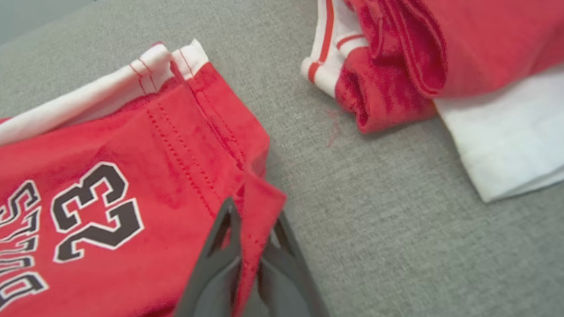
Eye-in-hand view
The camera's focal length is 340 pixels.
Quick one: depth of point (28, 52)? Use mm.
Looks like 246 mm.
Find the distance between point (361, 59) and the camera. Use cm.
The depth is 14.0 cm.
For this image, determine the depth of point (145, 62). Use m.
0.146 m.
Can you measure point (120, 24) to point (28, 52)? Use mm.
Somewhere around 84 mm.
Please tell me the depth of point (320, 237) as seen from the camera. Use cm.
Close to 12.1 cm.
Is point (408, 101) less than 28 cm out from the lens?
Yes.
